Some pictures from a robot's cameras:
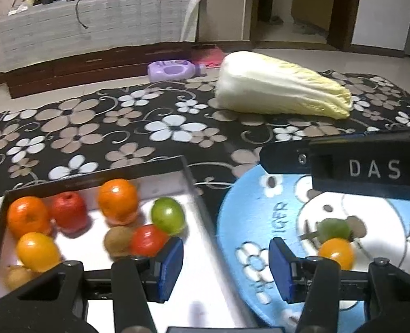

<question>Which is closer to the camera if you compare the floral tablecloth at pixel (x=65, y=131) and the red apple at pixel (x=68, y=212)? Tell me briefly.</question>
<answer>Closer: the red apple</answer>
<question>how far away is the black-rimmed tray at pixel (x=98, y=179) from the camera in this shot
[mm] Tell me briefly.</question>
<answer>Estimated at 259 mm.</answer>
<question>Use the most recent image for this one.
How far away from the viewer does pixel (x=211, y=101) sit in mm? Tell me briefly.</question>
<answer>465 mm.</answer>
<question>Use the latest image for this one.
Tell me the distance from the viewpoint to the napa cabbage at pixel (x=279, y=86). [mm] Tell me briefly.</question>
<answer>386 mm.</answer>
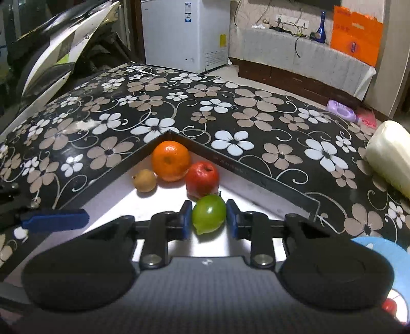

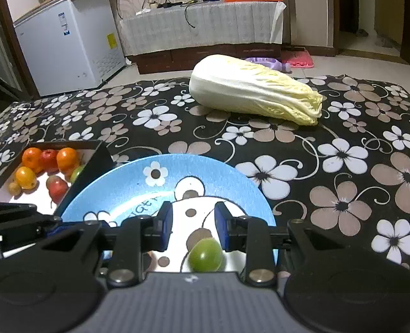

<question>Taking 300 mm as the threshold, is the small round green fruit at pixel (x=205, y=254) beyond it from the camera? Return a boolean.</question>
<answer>False</answer>
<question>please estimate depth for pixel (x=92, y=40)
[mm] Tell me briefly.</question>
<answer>Pixel (x=92, y=40) sits about 1592 mm away.</answer>
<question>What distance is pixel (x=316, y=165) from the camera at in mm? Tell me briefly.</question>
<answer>Roughly 265 mm from the viewpoint.</answer>
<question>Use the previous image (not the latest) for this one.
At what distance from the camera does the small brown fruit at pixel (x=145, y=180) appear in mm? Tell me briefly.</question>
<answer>Its depth is about 186 mm.</answer>
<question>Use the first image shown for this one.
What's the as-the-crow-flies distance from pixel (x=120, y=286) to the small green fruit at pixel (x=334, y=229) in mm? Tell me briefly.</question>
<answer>They're about 195 mm apart.</answer>
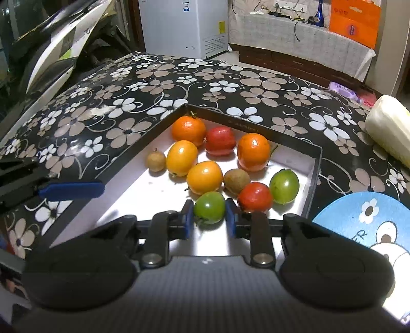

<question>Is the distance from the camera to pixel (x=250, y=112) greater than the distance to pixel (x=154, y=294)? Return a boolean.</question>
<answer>True</answer>
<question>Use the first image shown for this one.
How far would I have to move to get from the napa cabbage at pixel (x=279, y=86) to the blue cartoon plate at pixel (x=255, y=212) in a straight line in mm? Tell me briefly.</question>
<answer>Straight line: 201 mm.</answer>
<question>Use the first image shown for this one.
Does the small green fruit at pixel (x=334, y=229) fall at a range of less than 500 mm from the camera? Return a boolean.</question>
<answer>True</answer>
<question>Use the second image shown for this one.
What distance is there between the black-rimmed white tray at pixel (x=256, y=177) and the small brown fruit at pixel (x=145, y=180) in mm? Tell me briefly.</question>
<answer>Roughly 110 mm.</answer>
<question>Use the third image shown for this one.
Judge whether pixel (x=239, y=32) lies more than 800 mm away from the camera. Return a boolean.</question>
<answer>True</answer>
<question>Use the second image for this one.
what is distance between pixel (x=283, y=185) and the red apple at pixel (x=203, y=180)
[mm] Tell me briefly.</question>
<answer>About 73 mm, straight-line.</answer>
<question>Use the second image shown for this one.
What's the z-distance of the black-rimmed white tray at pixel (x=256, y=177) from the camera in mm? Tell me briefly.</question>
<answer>Roughly 168 mm.</answer>
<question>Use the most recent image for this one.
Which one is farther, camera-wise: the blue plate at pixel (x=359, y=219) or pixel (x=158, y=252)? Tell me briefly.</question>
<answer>I think the blue plate at pixel (x=359, y=219).</answer>
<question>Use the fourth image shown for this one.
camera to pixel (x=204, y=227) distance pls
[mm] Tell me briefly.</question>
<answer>About 165 mm from the camera.</answer>
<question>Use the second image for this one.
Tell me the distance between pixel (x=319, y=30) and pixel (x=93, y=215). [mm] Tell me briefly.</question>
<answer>About 1922 mm apart.</answer>
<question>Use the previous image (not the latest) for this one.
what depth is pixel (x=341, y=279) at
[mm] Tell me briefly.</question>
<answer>Around 52 mm.</answer>
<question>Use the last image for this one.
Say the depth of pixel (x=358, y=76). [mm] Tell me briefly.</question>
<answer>Roughly 1064 mm from the viewpoint.</answer>
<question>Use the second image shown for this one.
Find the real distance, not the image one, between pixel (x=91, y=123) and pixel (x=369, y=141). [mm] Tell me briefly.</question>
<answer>I'd say 485 mm.</answer>
